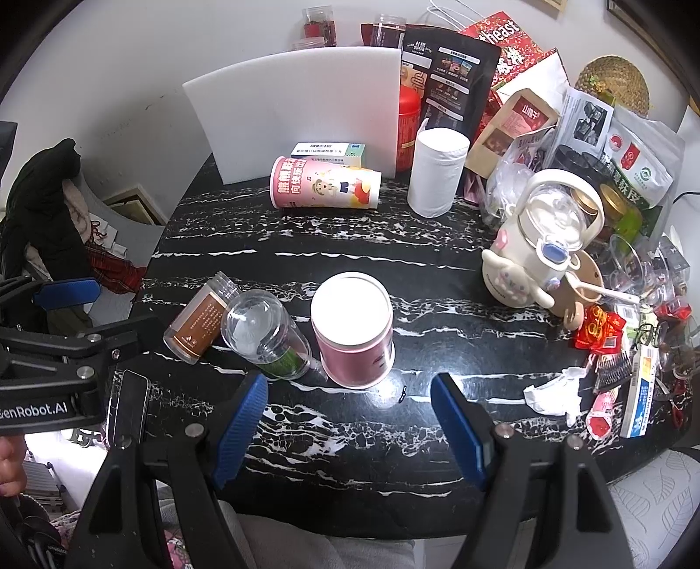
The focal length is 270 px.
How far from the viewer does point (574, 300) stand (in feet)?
0.850

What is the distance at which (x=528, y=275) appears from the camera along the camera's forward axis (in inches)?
9.54

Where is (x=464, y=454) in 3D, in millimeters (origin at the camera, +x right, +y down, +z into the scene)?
(40, 52, 75)

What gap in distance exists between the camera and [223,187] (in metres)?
0.481

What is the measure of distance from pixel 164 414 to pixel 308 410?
22.0cm

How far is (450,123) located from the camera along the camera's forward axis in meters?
0.336

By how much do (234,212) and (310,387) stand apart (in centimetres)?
33.9

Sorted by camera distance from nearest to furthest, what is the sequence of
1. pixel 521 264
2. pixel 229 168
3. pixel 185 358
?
pixel 521 264
pixel 185 358
pixel 229 168

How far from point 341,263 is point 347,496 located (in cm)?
30.4

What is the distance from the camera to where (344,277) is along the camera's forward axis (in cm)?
21.0

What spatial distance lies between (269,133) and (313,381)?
0.405 metres

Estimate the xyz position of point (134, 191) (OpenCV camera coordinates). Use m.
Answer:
(-0.838, -0.435, 0.738)

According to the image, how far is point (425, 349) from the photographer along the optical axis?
0.316 metres

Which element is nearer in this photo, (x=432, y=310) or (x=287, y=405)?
(x=287, y=405)

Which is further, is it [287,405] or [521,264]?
[287,405]

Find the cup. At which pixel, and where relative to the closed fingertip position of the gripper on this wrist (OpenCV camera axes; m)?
(351, 326), offset (0.002, -0.019, 0.062)

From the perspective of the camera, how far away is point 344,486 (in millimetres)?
253

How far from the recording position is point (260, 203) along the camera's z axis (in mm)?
446
